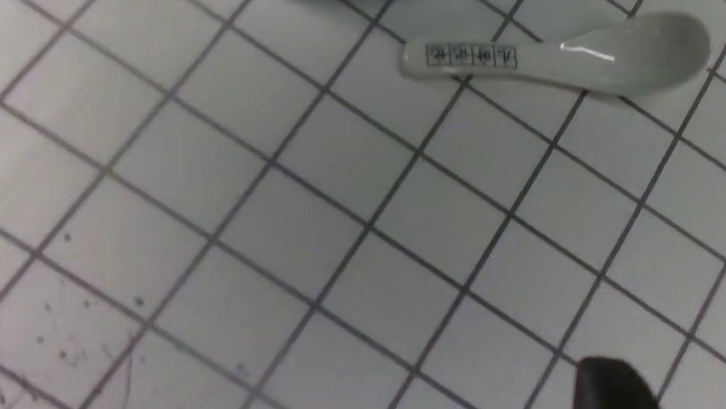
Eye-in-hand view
**Does the camera see point x=73, y=361 at a greater distance than point x=676, y=256?
A) Yes
B) No**
B) No

**So how far away from us is point x=489, y=309 in this picture?
A) 319 mm
B) 164 mm**
A) 319 mm

**Along the viewing direction, how far away is point x=338, y=97?
A) 327 mm
B) 155 mm**
A) 327 mm

